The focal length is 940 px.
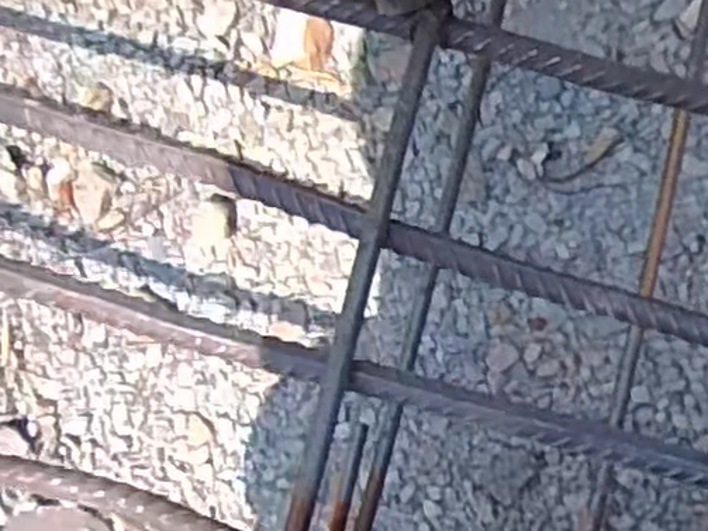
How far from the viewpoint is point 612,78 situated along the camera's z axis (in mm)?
288

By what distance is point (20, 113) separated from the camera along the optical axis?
27.7 centimetres

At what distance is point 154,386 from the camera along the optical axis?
1.557 ft

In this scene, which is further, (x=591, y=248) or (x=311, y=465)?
(x=591, y=248)

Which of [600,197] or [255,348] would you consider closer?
[255,348]

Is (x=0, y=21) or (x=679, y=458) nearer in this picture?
(x=679, y=458)

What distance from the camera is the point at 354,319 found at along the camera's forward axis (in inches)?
10.64

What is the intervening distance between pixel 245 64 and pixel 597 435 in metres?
0.275

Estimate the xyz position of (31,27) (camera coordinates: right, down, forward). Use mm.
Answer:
(-163, -120, 480)

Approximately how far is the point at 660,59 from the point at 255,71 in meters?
0.204

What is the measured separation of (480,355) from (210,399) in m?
0.138

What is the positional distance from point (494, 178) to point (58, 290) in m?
0.260

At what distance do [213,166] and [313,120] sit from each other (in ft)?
0.654

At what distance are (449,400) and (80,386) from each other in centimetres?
26.3

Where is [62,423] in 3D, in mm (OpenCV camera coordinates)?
(-146, 79, 473)

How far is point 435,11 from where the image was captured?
284 millimetres

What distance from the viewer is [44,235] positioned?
1.564 feet

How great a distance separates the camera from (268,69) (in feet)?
1.544

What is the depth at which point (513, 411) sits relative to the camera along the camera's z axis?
0.274m

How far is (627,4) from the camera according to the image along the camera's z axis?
47.5 cm

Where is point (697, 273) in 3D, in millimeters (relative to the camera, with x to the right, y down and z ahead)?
(174, 4, 472)
